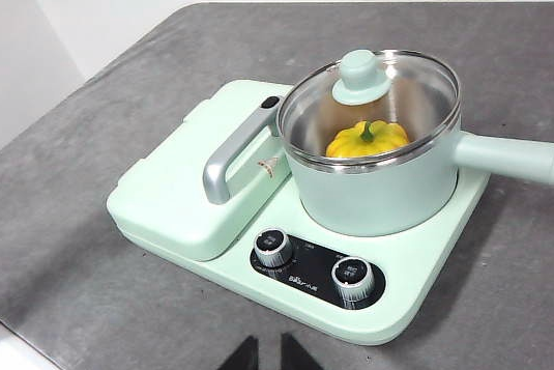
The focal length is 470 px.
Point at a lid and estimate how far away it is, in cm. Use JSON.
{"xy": [409, 89], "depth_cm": 43.0}
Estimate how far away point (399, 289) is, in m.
0.387
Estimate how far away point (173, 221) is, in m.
0.472
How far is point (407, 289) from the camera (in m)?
0.385
